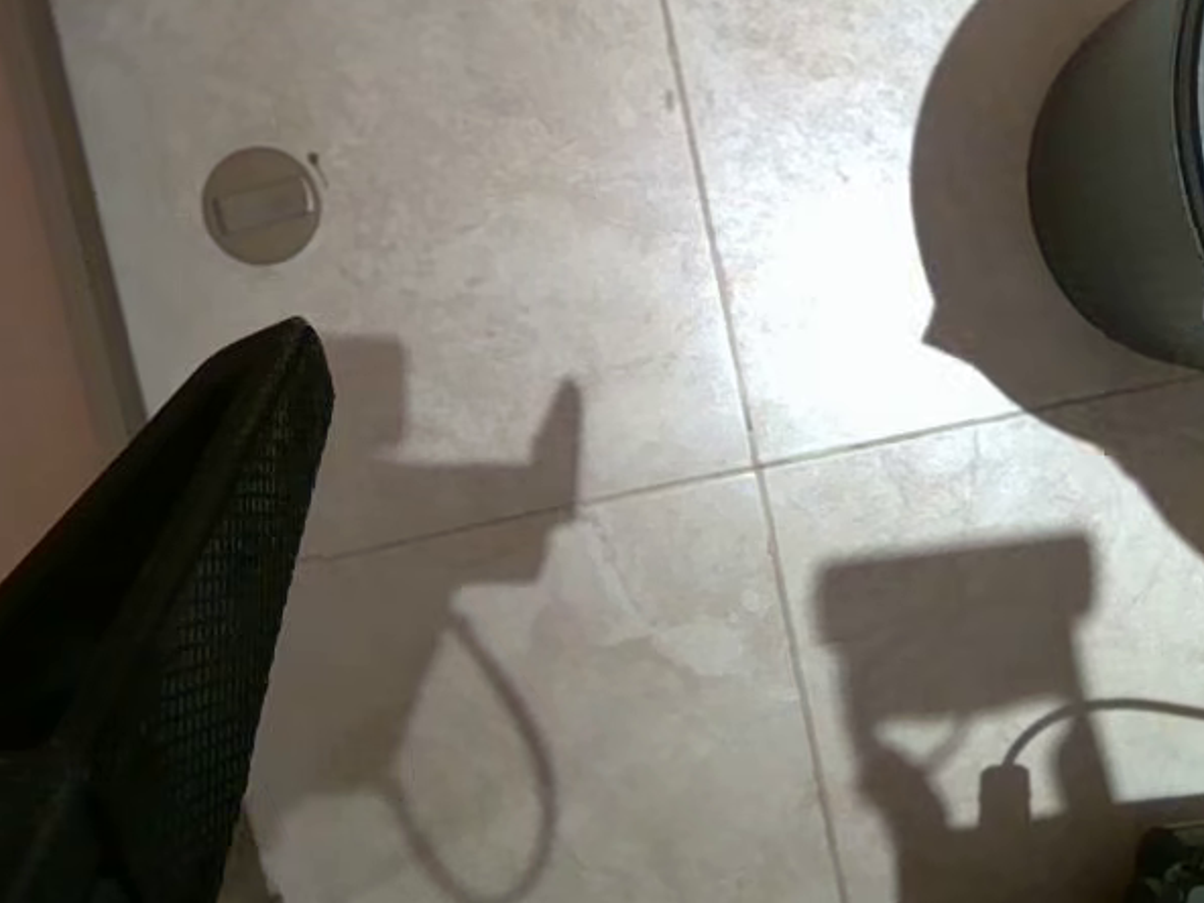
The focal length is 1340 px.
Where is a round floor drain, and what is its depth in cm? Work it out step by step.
Pixel: (267, 206)
Opposite edges: (204, 205), (320, 205)
Size in pixels = 320 − 204 = 116 px
Physical size ≈ 5.8 cm
Distance = focal length × physical size / size in pixels = 1340 × 5.8 / 116 = 67.0 cm
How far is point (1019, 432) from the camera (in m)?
0.706
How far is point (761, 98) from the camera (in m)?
0.688
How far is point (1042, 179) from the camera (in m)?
0.672
